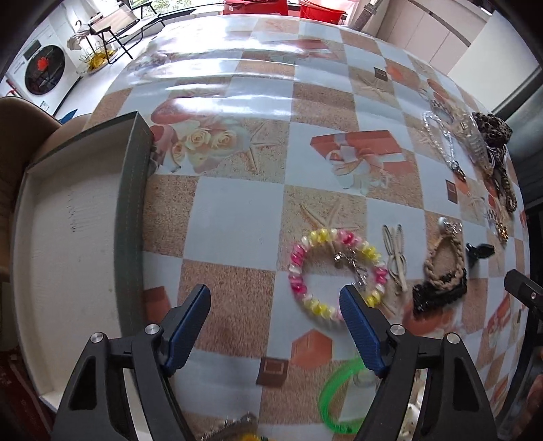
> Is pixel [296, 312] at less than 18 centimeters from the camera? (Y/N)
Y
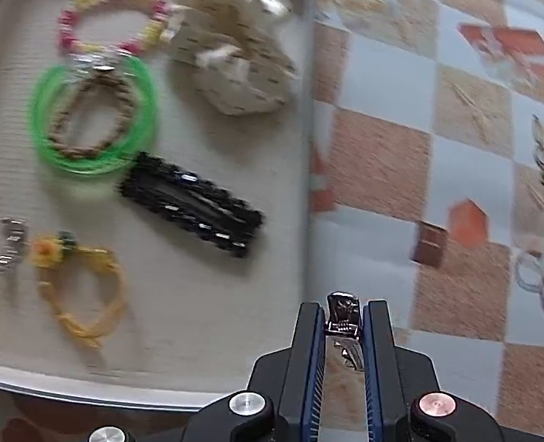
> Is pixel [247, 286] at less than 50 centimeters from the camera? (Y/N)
Y
